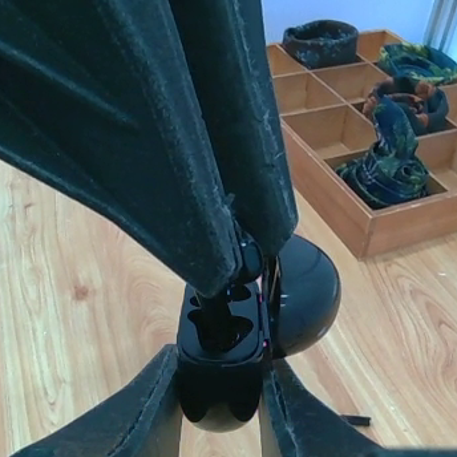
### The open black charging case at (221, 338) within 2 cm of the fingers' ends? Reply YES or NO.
NO.

